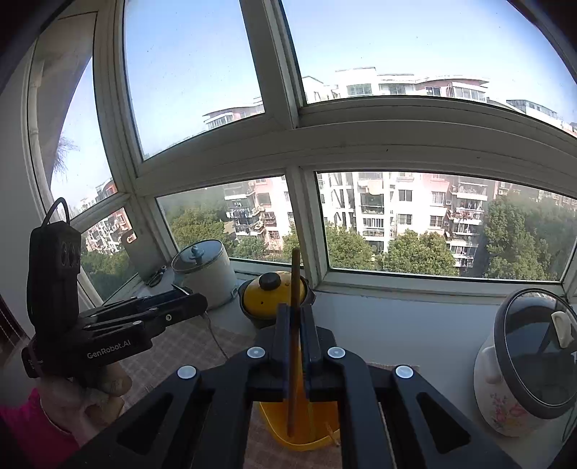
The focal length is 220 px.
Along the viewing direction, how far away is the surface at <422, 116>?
30.7 centimetres
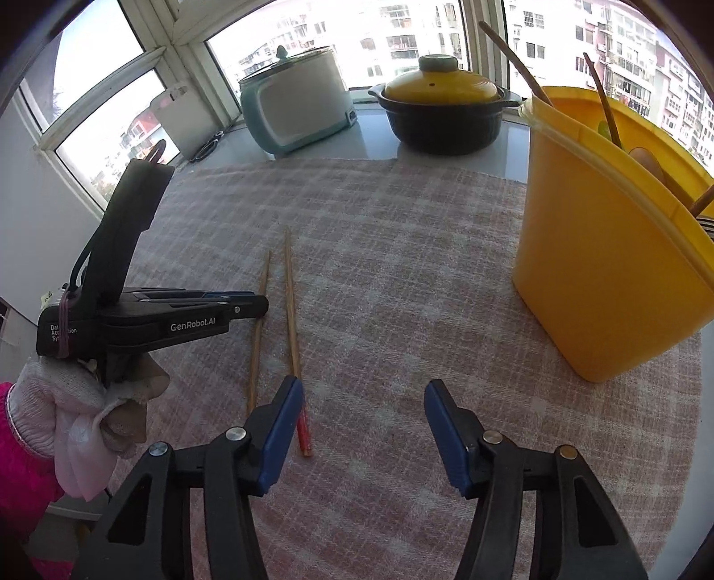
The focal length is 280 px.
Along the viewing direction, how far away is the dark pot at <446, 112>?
21.9 centimetres
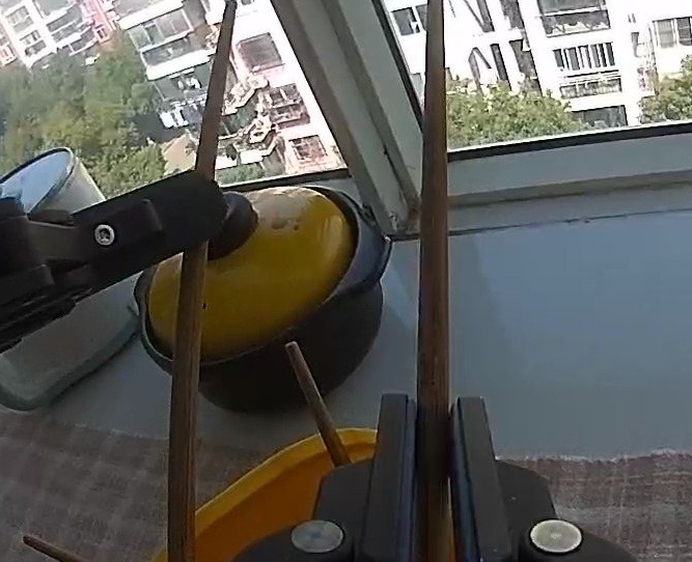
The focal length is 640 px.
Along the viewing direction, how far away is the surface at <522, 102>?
45.6 centimetres
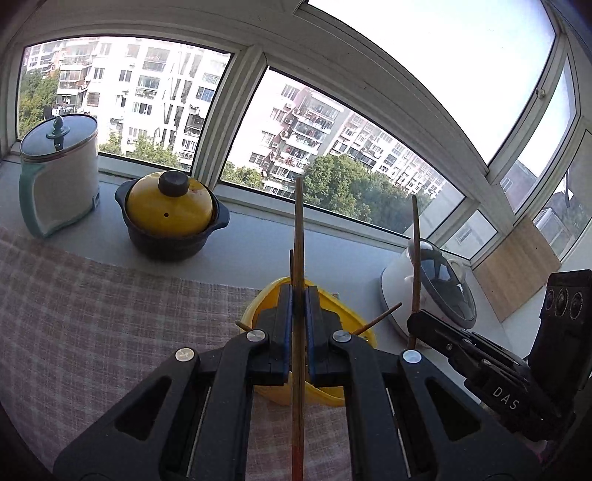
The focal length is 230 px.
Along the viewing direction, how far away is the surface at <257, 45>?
26.9 centimetres
